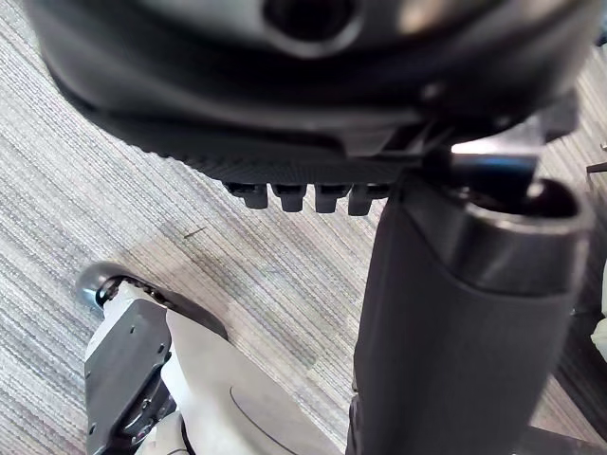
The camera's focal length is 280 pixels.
Q1. Which has the lower depth value, the surface at (x=336, y=228) or the surface at (x=458, y=230)?
A1. The surface at (x=458, y=230)

Q2. Distance, the surface at (x=476, y=34) to the surface at (x=79, y=159) in inches? A rough figure will do.
A2. 20 inches

Q3. what is distance of the surface at (x=79, y=159) to the camera
In inches, please. A rough figure will do.
A3. 15 inches

Q4. For this image, is the camera closer to the surface at (x=476, y=34) or not, when compared with the surface at (x=178, y=172)? Write 1 for yes and 0 for no.
A4. 1

